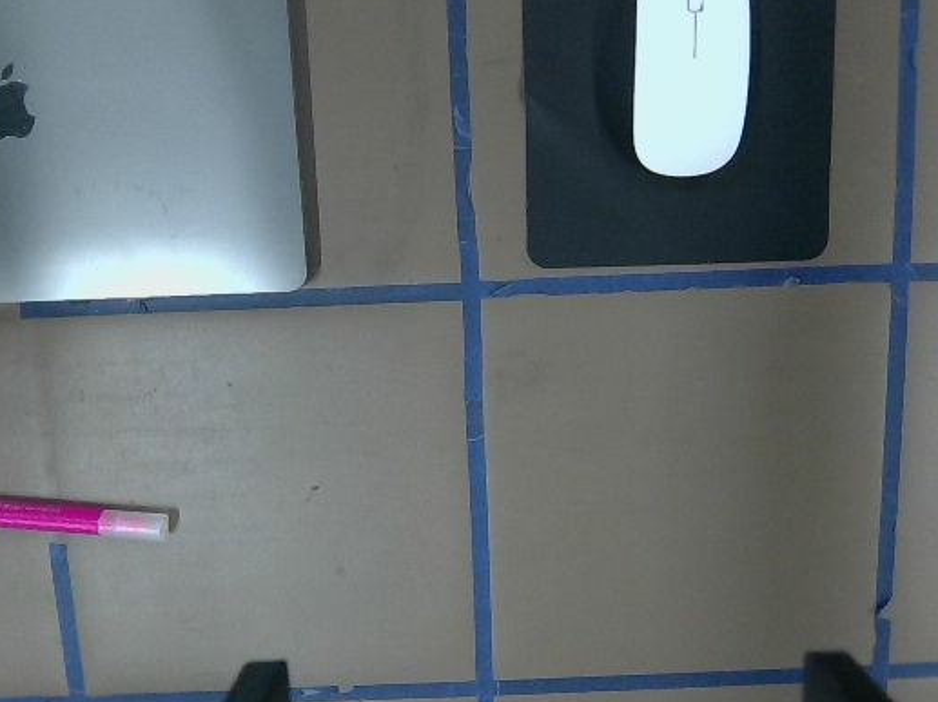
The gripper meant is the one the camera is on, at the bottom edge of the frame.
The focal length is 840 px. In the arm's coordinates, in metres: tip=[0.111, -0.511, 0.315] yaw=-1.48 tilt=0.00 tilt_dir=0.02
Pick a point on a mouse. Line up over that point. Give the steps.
Mouse: at (692, 60)
Where the gripper would land: (501, 411)
Gap right in the picture ≈ 0.100 m
Gap up in the picture ≈ 0.182 m
Picture right, in the arm's axes = (cos(yaw), sin(yaw)) = (cos(-1.48), sin(-1.48)) = (0.091, -0.996)
Picture up, in the arm's axes = (-sin(yaw), cos(yaw)) = (0.996, 0.091)
Move = gap right * picture right + gap up * picture up = 0.100 * (0.091, -0.996) + 0.182 * (0.996, 0.091) = (0.190, -0.083) m
New position = tip + move = (0.111, -0.511) + (0.190, -0.083) = (0.301, -0.594) m
Length of the move = sqrt(0.190^2 + (-0.083)^2) = 0.207 m
Lined up before moving (within 0.02 m)? 0.207 >= 0.02, so no
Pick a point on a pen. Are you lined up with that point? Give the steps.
Pen: at (51, 517)
Where the gripper would land: (501, 411)
Gap right in the picture ≈ -0.259 m
Gap up in the picture ≈ -0.053 m
Picture right, in the arm's axes = (cos(yaw), sin(yaw)) = (cos(-1.48), sin(-1.48)) = (0.091, -0.996)
Picture up, in the arm's axes = (-sin(yaw), cos(yaw)) = (0.996, 0.091)
Move = gap right * picture right + gap up * picture up = -0.259 * (0.091, -0.996) + (-0.053) * (0.996, 0.091) = (-0.076, 0.253) m
New position = tip + move = (0.111, -0.511) + (-0.076, 0.253) = (0.035, -0.258) m
Length of the move = sqrt((-0.076)^2 + 0.253^2) = 0.264 m
Lined up (within 0.02 m)? 0.264 >= 0.02, so no
